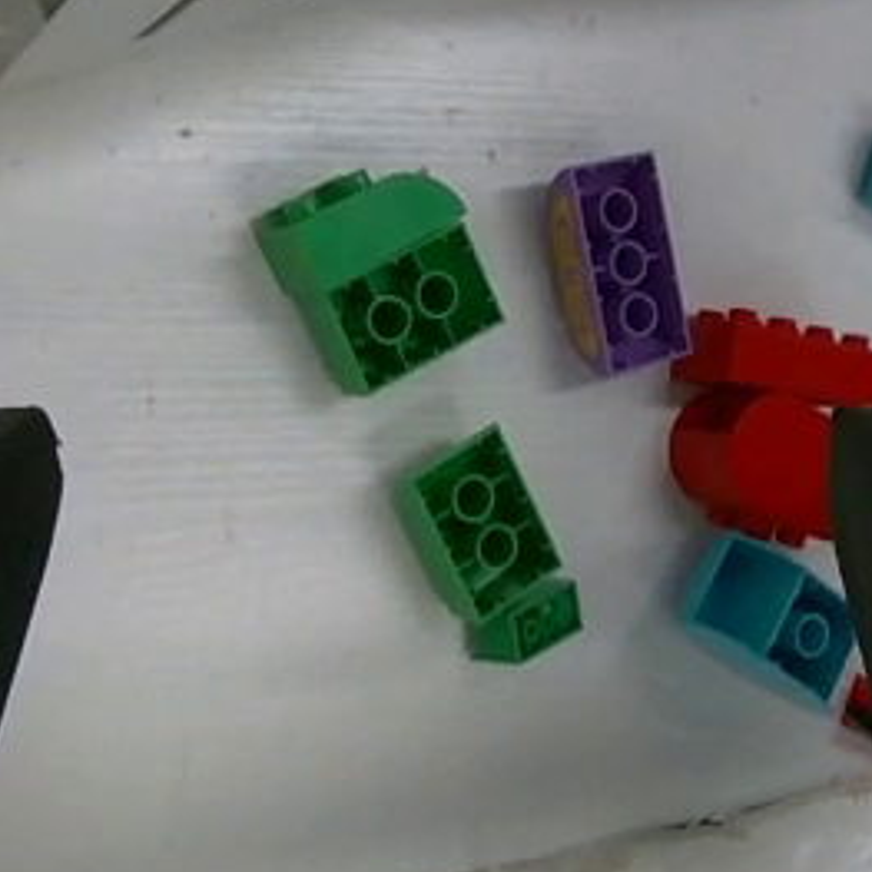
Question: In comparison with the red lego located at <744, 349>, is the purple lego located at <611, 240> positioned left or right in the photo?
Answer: left

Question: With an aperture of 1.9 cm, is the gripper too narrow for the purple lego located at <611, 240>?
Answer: yes

